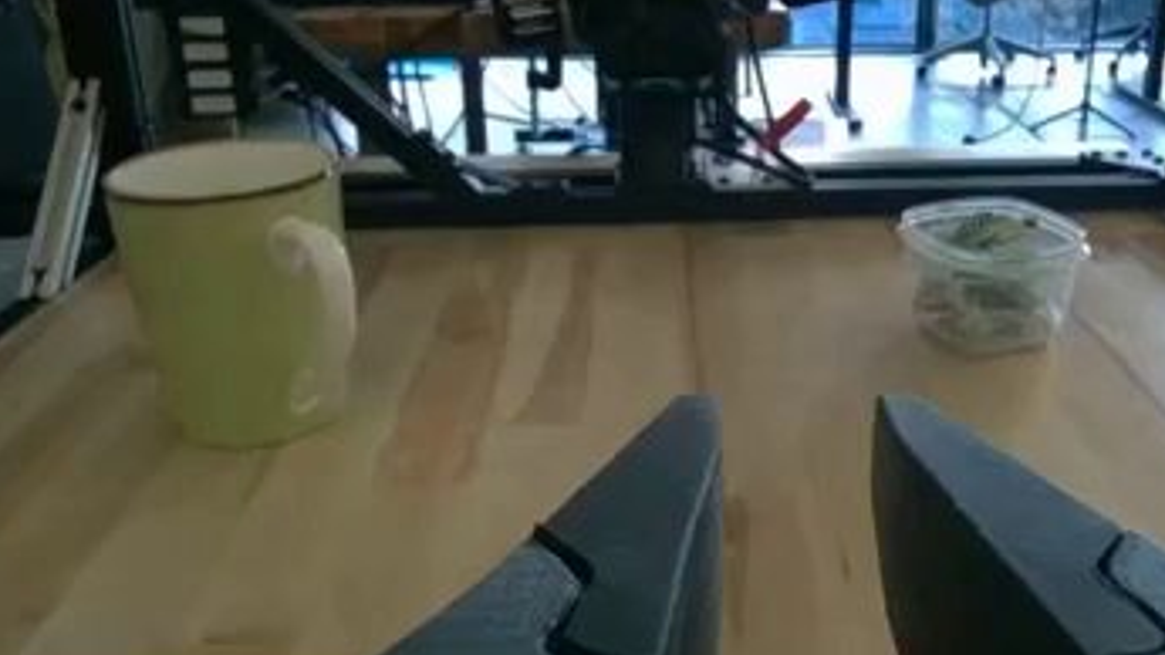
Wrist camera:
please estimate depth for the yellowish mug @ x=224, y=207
approx. 43.3 cm
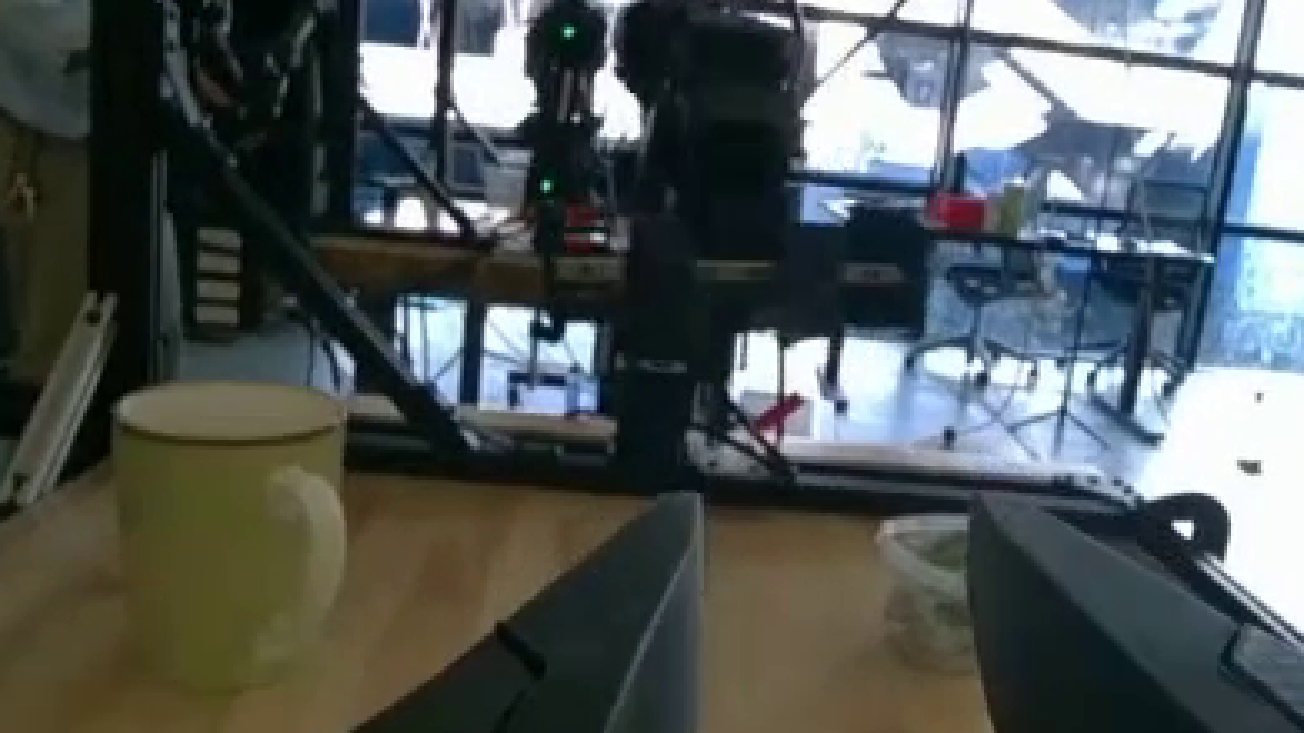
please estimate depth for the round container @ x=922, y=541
approx. 59.5 cm
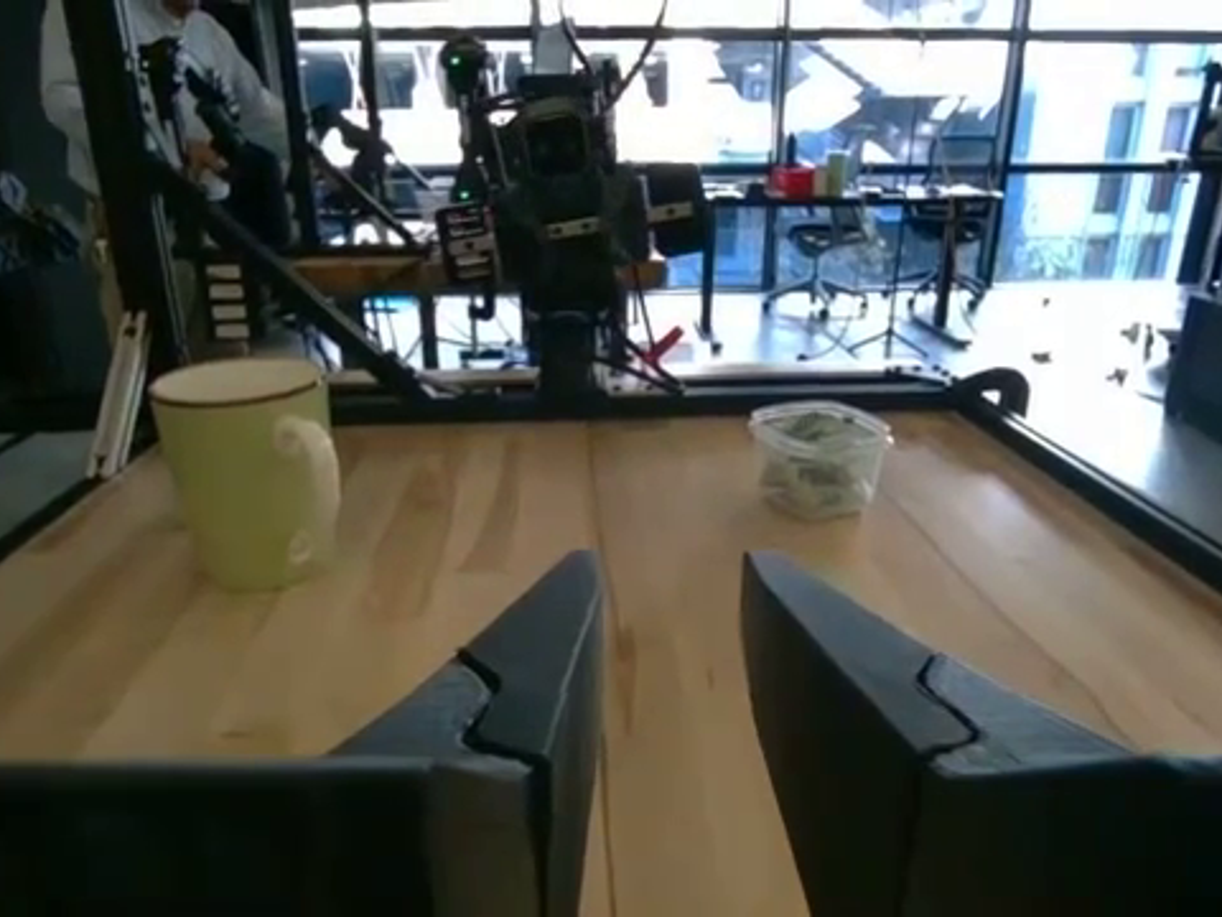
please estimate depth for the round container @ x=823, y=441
approx. 55.2 cm
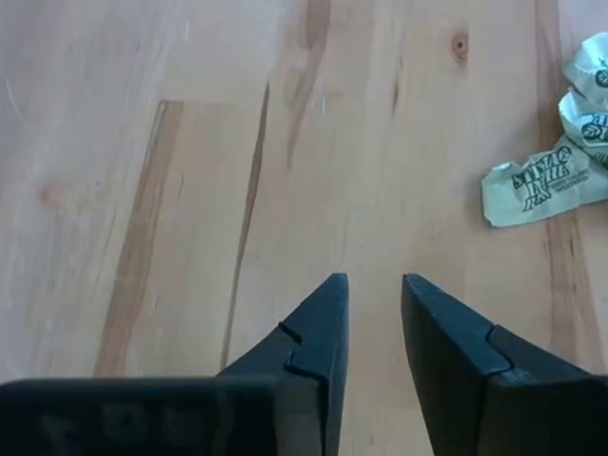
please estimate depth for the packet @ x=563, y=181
approx. 16.6 cm
